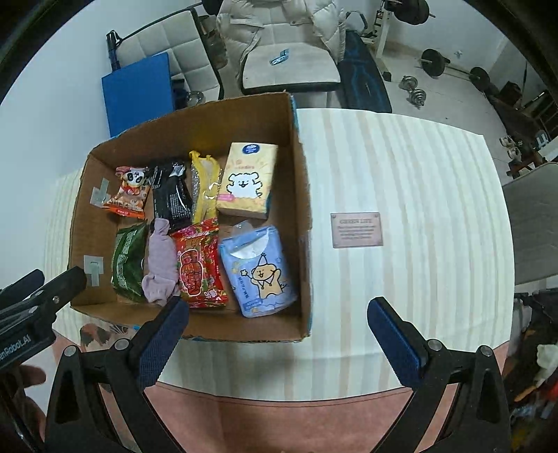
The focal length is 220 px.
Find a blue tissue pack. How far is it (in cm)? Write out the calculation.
Location: (253, 257)
Edges: (245, 232), (271, 313)
Size in the image = √((271 − 245)² + (313 − 232)²) = 85 px
Real size ≈ 9.4 cm
Depth = focal length × real size / size in the image = 220 × 9.4 / 85 = 24.3 cm
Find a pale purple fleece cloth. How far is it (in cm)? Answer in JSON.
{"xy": [159, 285], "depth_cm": 23.4}
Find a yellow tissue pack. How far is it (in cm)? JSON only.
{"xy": [247, 179], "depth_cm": 24.0}
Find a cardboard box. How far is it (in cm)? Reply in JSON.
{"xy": [208, 128], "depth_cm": 24.4}
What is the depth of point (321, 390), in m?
0.237
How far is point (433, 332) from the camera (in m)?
0.232
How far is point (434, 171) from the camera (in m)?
0.275
